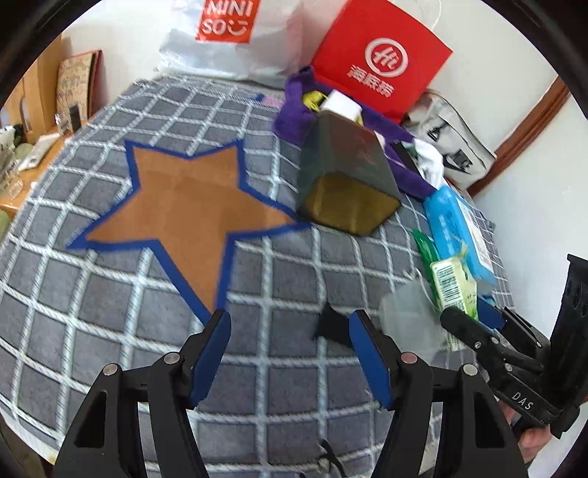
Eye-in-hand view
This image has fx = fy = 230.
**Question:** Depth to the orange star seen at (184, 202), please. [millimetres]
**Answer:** I'd estimate 158 mm.

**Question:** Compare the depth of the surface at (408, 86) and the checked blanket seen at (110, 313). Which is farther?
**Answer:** The surface at (408, 86) is further away.

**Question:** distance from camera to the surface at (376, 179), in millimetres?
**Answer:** The depth is 165 mm.

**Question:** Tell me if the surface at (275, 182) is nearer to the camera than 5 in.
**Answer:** No

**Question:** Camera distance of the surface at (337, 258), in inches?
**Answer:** The surface at (337, 258) sits about 7.6 in away.

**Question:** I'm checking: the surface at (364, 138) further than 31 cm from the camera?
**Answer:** No

